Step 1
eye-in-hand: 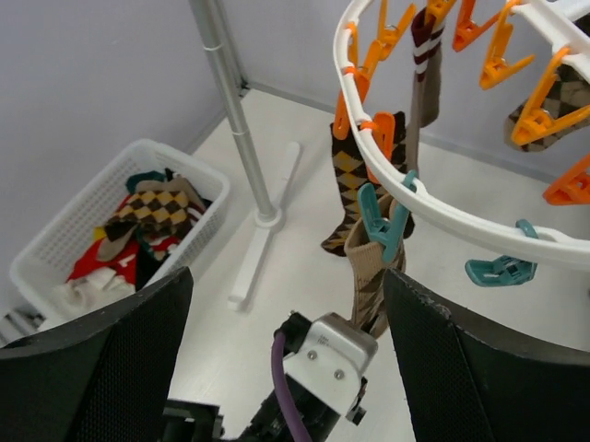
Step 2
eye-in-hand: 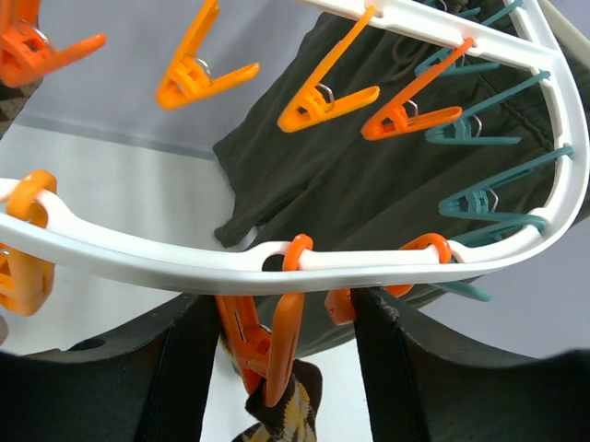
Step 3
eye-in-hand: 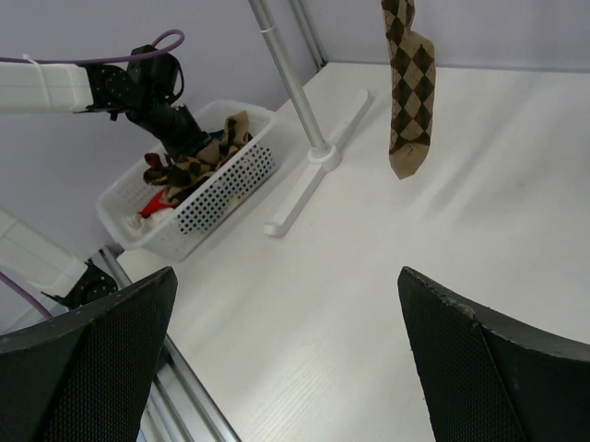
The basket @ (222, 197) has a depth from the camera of sixty-four centimetres.
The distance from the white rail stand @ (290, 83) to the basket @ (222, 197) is twenty-three centimetres.
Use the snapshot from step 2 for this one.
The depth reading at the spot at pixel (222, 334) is fourteen centimetres.
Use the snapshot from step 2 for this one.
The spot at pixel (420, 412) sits seven centimetres from the camera.
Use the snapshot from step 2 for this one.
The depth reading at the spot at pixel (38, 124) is fifty-four centimetres.
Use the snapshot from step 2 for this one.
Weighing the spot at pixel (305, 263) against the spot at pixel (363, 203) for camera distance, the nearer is the spot at pixel (305, 263).
